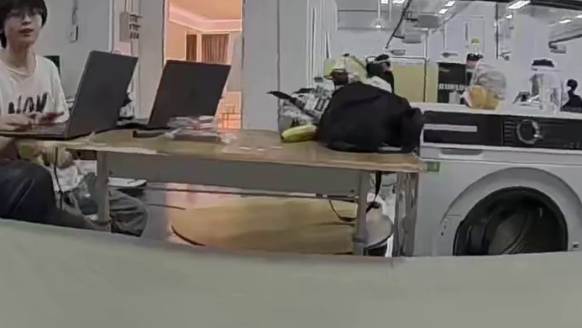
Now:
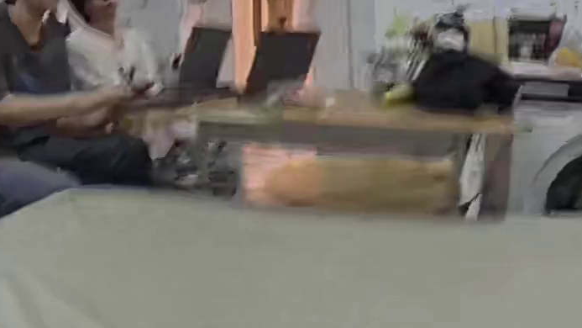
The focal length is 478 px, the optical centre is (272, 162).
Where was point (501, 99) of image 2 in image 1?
[407, 136]
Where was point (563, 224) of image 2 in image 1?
[466, 267]
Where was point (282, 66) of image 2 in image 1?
[190, 100]
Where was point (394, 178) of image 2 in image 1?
[303, 218]
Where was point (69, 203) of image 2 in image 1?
out of view
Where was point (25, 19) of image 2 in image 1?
out of view
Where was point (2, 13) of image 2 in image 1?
out of view
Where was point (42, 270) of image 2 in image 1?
out of view
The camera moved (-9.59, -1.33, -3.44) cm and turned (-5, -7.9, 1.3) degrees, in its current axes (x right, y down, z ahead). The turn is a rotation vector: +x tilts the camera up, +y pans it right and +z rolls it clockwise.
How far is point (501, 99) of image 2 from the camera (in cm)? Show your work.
Match in image 1: (407, 136)
Lens distortion: too large to triangulate
Estimated depth ≈ 115.8 cm
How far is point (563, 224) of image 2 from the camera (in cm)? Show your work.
Match in image 1: (466, 267)
Lens distortion: too large to triangulate
Estimated depth ≈ 84.2 cm
